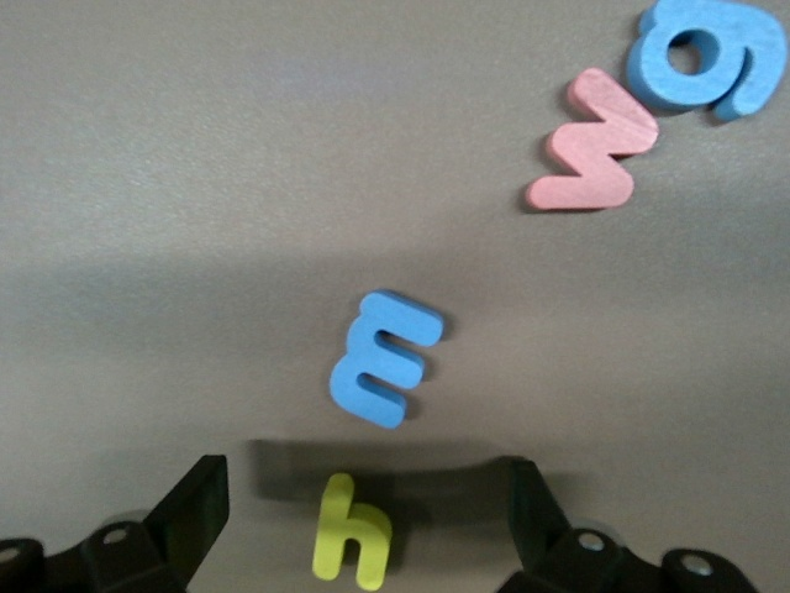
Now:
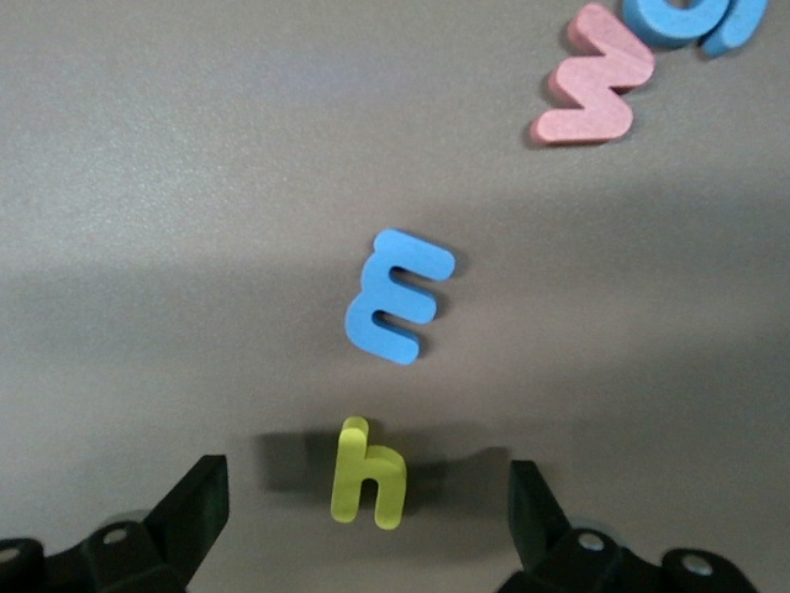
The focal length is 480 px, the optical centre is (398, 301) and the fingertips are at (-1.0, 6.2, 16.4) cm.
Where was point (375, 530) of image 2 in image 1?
[357, 589]
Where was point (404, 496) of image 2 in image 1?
[387, 557]
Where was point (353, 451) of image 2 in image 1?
[336, 510]
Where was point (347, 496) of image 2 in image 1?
[329, 553]
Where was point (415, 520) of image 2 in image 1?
[401, 574]
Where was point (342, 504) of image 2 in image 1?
[324, 562]
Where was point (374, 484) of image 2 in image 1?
[357, 545]
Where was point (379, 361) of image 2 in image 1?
[364, 422]
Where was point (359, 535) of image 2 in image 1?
[342, 590]
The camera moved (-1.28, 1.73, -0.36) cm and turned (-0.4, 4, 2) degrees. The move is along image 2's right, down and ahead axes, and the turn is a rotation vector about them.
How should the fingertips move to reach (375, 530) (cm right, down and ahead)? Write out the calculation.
Match in image 1: (357, 589)
Lens distortion: small
Corrected for the turn = (357, 589) rotated by (0.4, -4, -2) degrees = (333, 588)
Disparity in y = 588 - 530 = 58 px
Pixels from centre = 588 - 301 = 287 px
Depth = (focal length * move down - pixels from centre * move ahead) / disparity = (480 * 1.73 - 287 * (-0.36)) / 58 = (830.4 - (-103.32)) / 58 = 933.72 / 58 = 16.1 cm
Right of the camera = (x - centre x) * depth / focal length = (375 - 398) * 16.1 / 480 = -0.8 cm
Down from the camera = (y - centre y) * depth / focal length = (530 - 301) * 16.1 / 480 = 7.7 cm
From the fingertips = (right, down, depth) - fingertips = (-0.8, 7.7, 16.1) - (-1.0, 6.2, 16.4) = (0.2, 1.5, -0.3) cm
Is that point where the fingertips would close? maybe
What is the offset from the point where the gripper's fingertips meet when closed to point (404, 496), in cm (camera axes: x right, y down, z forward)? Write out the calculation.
Match in image 1: (387, 557)
Lens distortion: small
Corrected for the turn = (387, 557) rotated by (0.4, -4, -2) degrees = (362, 554)
Disparity in y = 554 - 496 = 58 px
Pixels from centre = 554 - 301 = 253 px
Depth = (focal length * move down - pixels from centre * move ahead) / disparity = (480 * 1.73 - 253 * (-0.36)) / 58 = (830.4 - (-91.08)) / 58 = 921.48 / 58 = 15.9 cm
Right of the camera = (x - centre x) * depth / focal length = (404 - 398) * 15.9 / 480 = 0.2 cm
Down from the camera = (y - centre y) * depth / focal length = (496 - 301) * 15.9 / 480 = 6.5 cm
From the fingertips = (right, down, depth) - fingertips = (0.2, 6.5, 15.9) - (-1.0, 6.2, 16.4) = (1.2, 0.3, -0.5) cm
Is that point where the fingertips would close? yes
